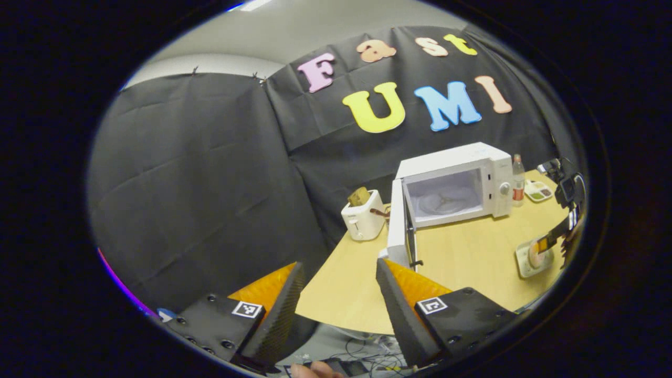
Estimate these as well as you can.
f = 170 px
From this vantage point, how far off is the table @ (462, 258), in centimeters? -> Estimated at 37.8 cm.
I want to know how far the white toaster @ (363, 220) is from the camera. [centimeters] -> 68.0 cm, roughly.
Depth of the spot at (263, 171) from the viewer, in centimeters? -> Roughly 92.9 cm from the viewpoint.
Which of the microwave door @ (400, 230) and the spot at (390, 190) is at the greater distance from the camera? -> The spot at (390, 190) is further away.
